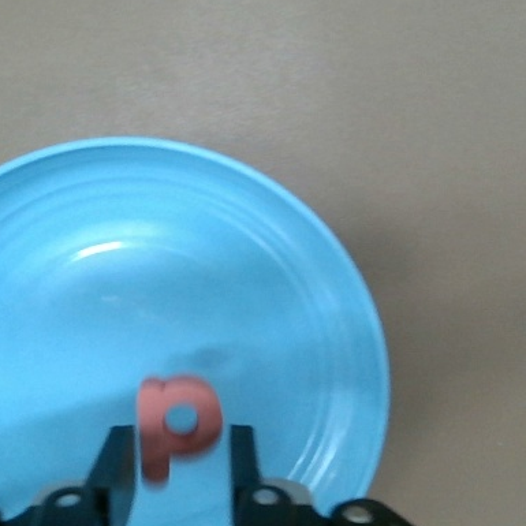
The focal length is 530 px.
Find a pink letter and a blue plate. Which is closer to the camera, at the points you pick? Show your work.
Pink letter: pixel (159, 396), depth ~ 15.2 cm
Blue plate: pixel (101, 264), depth ~ 21.4 cm
Comparison: 15.2 < 21.4
Answer: pink letter
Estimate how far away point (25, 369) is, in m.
0.217
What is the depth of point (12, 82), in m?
0.210
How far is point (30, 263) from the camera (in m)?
0.211
